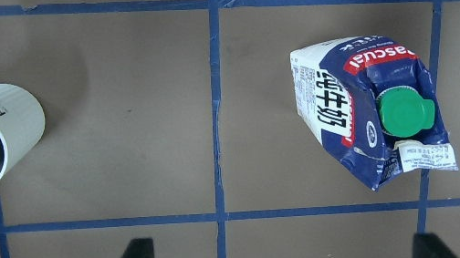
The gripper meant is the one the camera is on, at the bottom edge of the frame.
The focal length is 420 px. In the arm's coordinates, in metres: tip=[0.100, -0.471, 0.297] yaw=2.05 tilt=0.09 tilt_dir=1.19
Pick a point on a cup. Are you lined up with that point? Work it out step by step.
Cup: pixel (3, 130)
Where the gripper would land: (245, 102)
Offset right in the picture: about -0.207 m
Offset up in the picture: about -0.001 m
Picture right, in the arm's axes = (cos(yaw), sin(yaw)) = (cos(2.05), sin(2.05)) = (-0.461, 0.887)
Picture up, in the arm's axes = (-sin(yaw), cos(yaw)) = (-0.887, -0.461)
Move = offset right * picture right + offset up * picture up = -0.207 * (-0.461, 0.887) + (-0.001) * (-0.887, -0.461) = (0.096, -0.183) m
New position = tip + move = (0.100, -0.471) + (0.096, -0.183) = (0.196, -0.654) m
Distance to move = sqrt(0.096^2 + (-0.183)^2) = 0.207 m
Lined up (within 0.02 m)? 0.207 >= 0.02, so no
